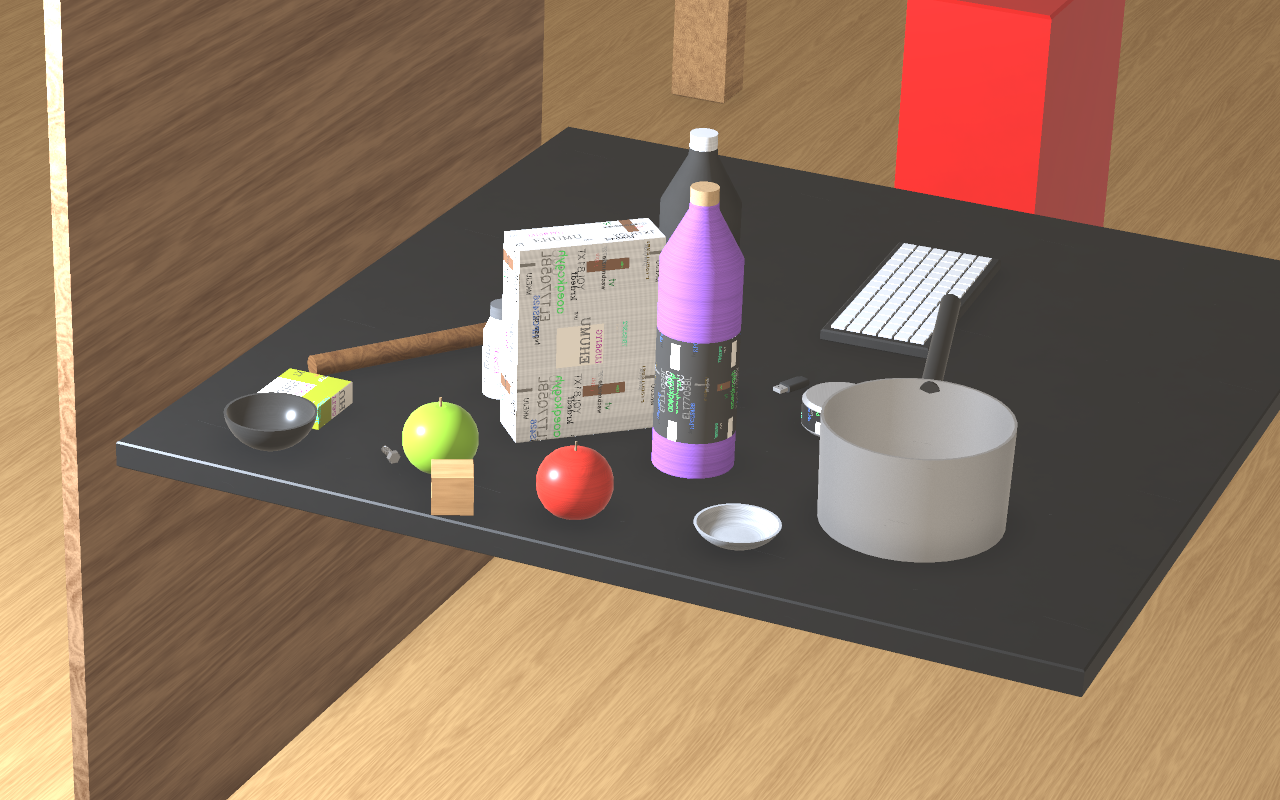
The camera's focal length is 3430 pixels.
The scene depth at the bowl at (270, 419) is 3.68m.
The plug at (791, 385) and the bowl at (270, 419) sit about 0.58m from each other.
The surface at (927, 442) sits 3.60m from the camera.
The box at (579, 329) lies at roughly 3.64m from the camera.
The plug at (791, 385) has a depth from the camera of 3.81m.
